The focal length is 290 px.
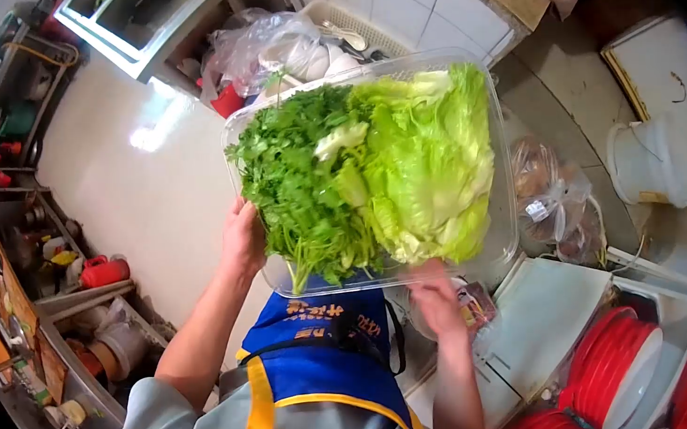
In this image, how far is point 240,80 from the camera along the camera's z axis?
2.331 feet

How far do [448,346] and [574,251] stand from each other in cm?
64.0

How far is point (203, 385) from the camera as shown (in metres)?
0.318

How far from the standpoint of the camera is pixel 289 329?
0.470 meters

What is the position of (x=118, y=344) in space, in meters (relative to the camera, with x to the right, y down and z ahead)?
(-1.040, 0.591, 0.940)

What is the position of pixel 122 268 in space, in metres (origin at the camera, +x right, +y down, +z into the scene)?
(-1.221, 0.276, 1.241)

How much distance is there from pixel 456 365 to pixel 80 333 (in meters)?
1.624

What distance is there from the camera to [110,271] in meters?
1.130

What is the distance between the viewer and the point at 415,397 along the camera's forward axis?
2.999ft

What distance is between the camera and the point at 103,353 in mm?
868

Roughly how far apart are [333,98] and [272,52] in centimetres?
52.6

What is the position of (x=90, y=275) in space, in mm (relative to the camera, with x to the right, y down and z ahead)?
(-1282, 277, 1029)

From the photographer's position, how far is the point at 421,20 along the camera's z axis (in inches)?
22.35

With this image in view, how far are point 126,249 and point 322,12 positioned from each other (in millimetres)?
1718

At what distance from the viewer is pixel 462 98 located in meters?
0.281

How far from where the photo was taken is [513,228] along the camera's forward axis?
0.323 metres
